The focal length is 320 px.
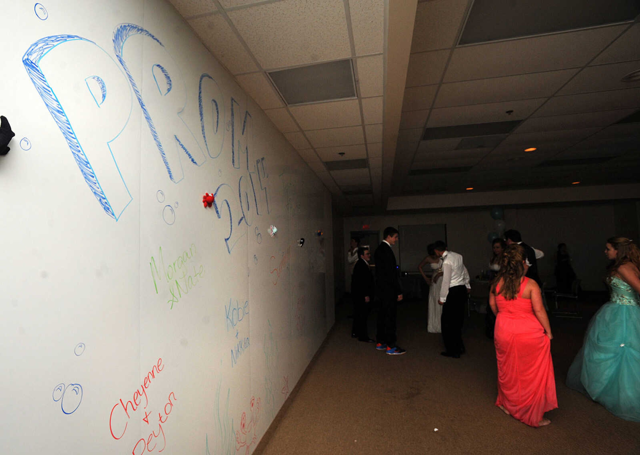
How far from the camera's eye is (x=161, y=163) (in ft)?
4.37

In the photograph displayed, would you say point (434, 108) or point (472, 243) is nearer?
point (434, 108)

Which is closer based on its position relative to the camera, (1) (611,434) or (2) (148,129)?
(2) (148,129)

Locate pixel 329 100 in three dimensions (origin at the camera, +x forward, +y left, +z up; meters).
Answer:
(2.59, -0.07, 1.02)

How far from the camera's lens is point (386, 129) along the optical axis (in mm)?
3201

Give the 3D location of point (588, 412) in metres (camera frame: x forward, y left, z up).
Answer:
(2.69, -2.23, -1.53)

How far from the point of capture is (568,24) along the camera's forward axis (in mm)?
2113

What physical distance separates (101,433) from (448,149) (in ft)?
16.0

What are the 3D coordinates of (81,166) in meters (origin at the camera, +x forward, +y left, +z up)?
(0.95, 0.70, 0.18)

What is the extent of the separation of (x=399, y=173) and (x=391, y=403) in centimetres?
422

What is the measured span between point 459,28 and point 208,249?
208cm

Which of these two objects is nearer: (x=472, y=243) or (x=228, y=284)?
(x=228, y=284)

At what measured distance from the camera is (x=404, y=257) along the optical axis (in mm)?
10422

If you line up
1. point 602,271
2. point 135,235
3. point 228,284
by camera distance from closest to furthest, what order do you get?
point 135,235 < point 228,284 < point 602,271

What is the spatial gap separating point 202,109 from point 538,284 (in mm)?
4961

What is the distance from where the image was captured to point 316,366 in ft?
13.0

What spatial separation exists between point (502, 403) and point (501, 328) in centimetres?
70

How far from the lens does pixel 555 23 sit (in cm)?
210

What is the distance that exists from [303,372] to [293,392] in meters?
0.44

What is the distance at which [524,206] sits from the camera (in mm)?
8883

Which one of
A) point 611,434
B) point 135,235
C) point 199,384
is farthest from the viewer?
point 611,434

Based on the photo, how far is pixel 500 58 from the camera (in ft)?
8.11

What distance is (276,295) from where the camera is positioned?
8.94ft
